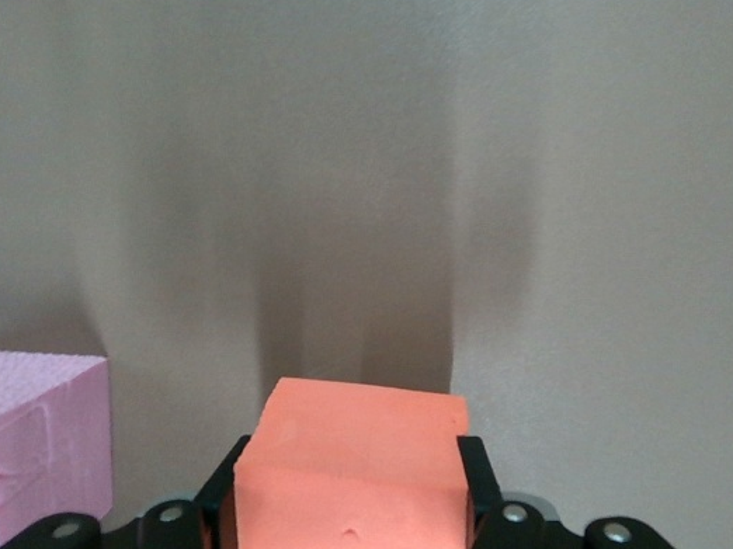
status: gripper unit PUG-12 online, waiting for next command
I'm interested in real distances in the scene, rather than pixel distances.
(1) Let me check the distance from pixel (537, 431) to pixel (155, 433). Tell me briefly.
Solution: They're about 145 millimetres apart.
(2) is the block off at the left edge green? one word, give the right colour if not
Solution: Purple
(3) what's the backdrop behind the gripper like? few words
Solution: plain, light grey surface with shadows
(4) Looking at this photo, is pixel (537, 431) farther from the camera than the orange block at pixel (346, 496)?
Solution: yes
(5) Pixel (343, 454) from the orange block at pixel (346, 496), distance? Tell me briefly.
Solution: About 12 millimetres, straight-line.
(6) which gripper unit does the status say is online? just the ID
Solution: PUG-12
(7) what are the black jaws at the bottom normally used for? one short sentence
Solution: They're for gripping and holding objects.
